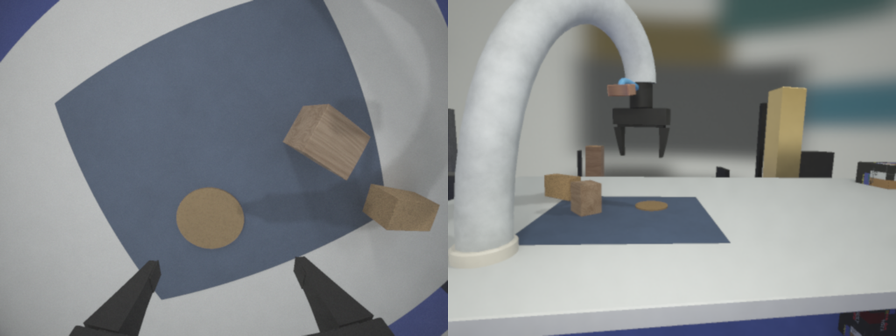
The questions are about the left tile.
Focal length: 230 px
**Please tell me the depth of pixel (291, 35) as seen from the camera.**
0.247 meters

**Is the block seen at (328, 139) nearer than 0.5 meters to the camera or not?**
Yes

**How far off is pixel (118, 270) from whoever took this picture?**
0.328 meters

